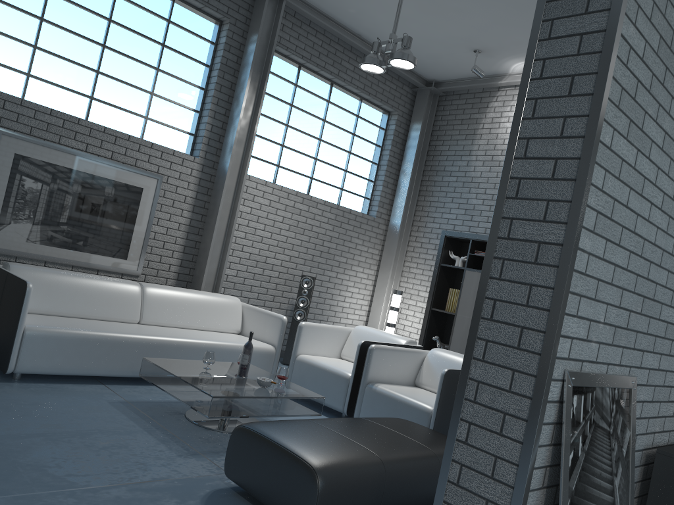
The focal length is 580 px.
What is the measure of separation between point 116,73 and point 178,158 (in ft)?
3.16

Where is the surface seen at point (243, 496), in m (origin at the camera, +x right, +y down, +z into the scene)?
(-0.45, 1.16, 2.77)

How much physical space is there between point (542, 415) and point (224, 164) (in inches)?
187

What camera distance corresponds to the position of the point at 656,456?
253 cm

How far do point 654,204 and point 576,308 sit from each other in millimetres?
705

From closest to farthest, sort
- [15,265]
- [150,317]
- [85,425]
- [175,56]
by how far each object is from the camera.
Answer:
[85,425] < [15,265] < [150,317] < [175,56]

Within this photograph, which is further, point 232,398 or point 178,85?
point 178,85

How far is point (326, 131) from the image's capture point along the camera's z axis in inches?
293

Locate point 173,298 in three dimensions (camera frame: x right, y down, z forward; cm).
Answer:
(-145, 41, 517)

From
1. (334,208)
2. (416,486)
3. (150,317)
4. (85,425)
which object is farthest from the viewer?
(334,208)

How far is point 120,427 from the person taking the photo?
3375 millimetres

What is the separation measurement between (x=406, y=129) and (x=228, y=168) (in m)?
3.18

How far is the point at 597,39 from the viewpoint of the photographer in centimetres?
192

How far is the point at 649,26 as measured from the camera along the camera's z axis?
207 cm

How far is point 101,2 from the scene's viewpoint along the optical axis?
211 inches

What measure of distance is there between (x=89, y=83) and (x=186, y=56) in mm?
1064

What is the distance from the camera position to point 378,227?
26.3 ft

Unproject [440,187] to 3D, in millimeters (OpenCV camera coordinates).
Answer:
(1404, -878, 7906)

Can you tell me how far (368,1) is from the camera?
6.13 metres

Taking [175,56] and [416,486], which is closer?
[416,486]

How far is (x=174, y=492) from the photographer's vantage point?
2.66 meters

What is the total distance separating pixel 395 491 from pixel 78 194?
3953 mm

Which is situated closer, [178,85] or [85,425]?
[85,425]
